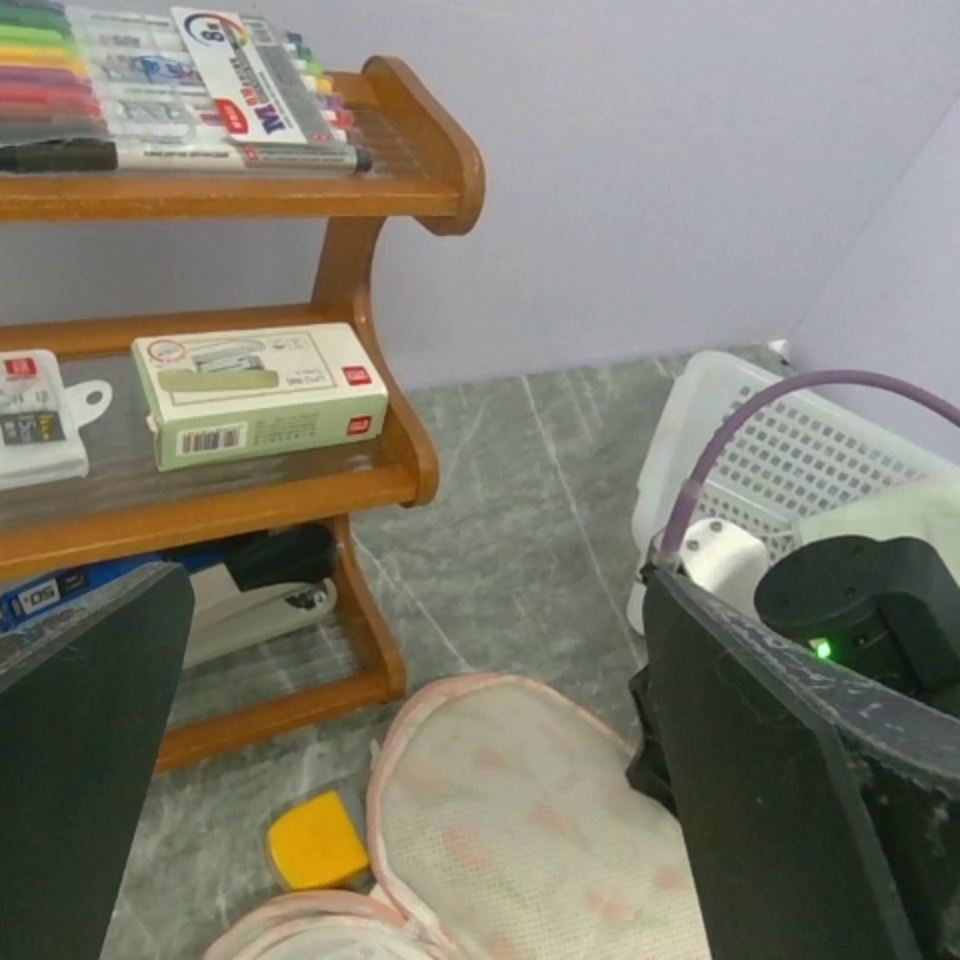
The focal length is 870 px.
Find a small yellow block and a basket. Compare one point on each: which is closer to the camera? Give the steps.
Small yellow block: pixel (319, 855), depth ≈ 43.0 cm
Basket: pixel (815, 459), depth ≈ 70.4 cm
Comparison: 43.0 < 70.4
Closer to the camera: small yellow block
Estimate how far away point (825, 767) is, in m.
0.079
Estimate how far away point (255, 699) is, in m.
0.496
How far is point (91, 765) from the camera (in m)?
0.111
